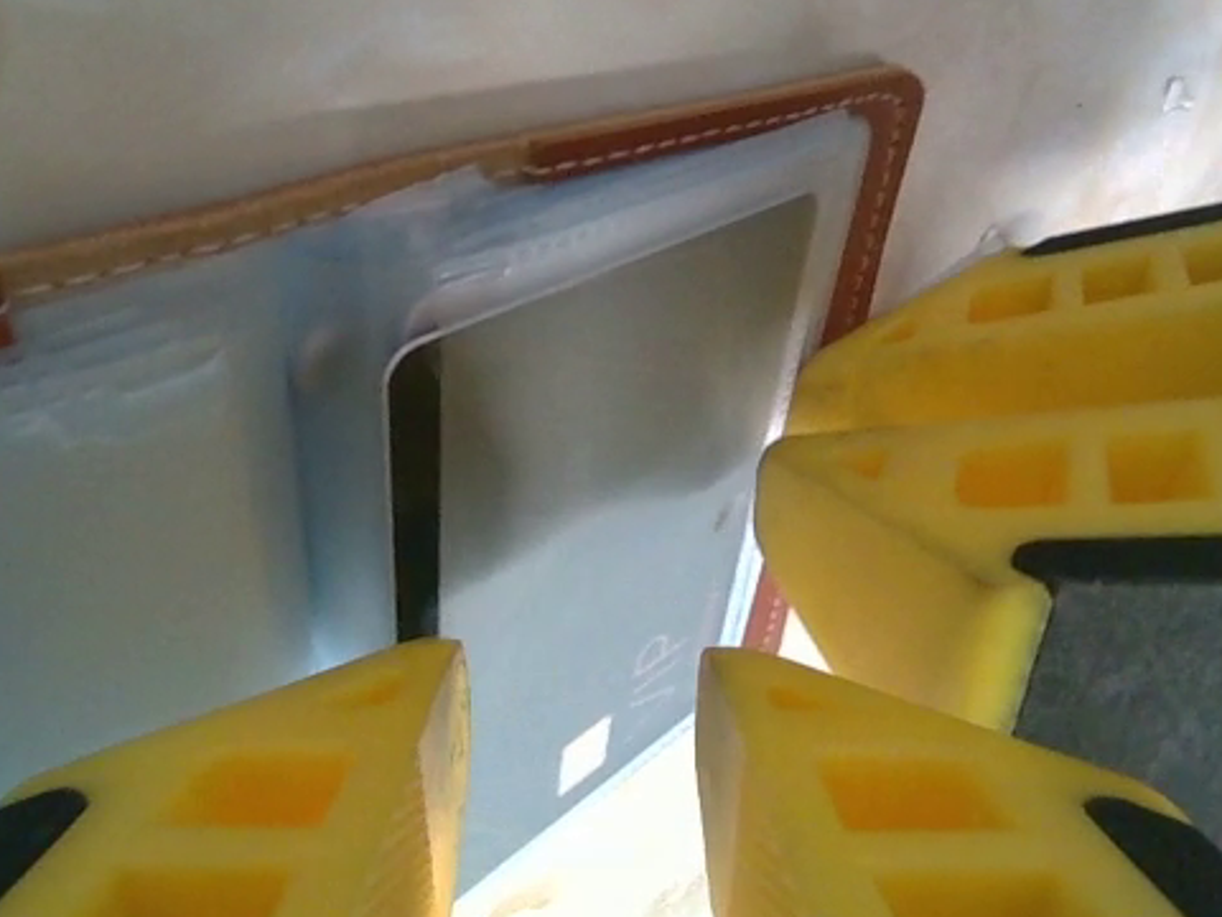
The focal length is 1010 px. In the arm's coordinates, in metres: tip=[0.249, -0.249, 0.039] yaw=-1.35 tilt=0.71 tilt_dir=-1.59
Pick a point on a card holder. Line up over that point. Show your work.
Card holder: pixel (459, 393)
Going straight down, the gripper lands at: (501, 604)
Gap right in the image ≈ -0.002 m
Gap up in the image ≈ 0.029 m
Image right, in the arm's axes = (cos(yaw), sin(yaw)) = (cos(-1.35), sin(-1.35)) = (0.219, -0.976)
Image up, in the arm's axes = (-sin(yaw), cos(yaw)) = (0.976, 0.219)
Move = gap right × image right + gap up × image up = -0.002 × (0.219, -0.976) + 0.029 × (0.976, 0.219) = (0.028, 0.008) m
New position = tip + move = (0.249, -0.249) + (0.028, 0.008) = (0.277, -0.241) m
Length of the move = √(0.028² + 0.008²) = 0.029 m
Lined up before the move (within 0.02 m)? 0.029 ≥ 0.02, so no
